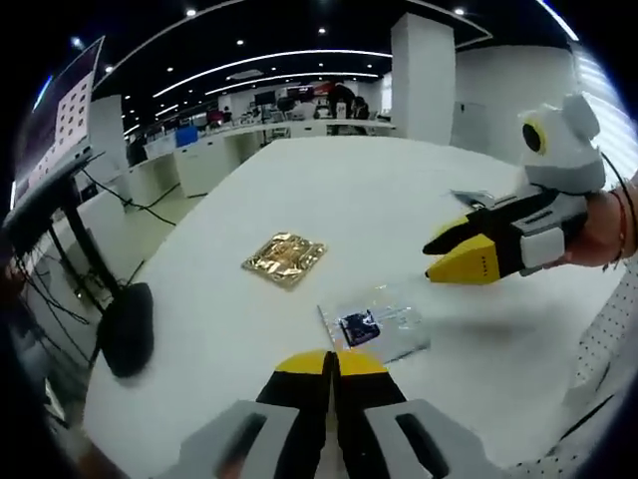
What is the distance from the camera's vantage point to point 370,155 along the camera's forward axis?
0.549m

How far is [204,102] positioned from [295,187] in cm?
612.8

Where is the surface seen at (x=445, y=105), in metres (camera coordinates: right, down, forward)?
(1.574, -1.979, 1.984)

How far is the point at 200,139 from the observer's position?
2.143 m

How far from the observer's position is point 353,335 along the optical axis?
13.1cm

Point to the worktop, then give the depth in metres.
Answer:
[380,199], 0.298 metres

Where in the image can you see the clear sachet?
(374, 325)

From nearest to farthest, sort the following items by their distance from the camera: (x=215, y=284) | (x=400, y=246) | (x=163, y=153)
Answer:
(x=215, y=284), (x=400, y=246), (x=163, y=153)

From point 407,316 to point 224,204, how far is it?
0.305 metres

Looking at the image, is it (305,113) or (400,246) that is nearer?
(400,246)

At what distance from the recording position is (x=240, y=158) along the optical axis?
2601 millimetres

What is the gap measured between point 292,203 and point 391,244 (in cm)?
15.4

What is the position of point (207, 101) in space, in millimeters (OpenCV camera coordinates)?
(-3193, -4030, 3837)

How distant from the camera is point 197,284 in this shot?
16.7 cm

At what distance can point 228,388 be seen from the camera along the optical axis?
3.86 inches

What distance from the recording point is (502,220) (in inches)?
4.04

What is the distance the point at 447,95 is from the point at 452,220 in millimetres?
2989

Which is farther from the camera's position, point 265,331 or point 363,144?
point 363,144

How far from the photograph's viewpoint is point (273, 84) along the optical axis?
4145mm
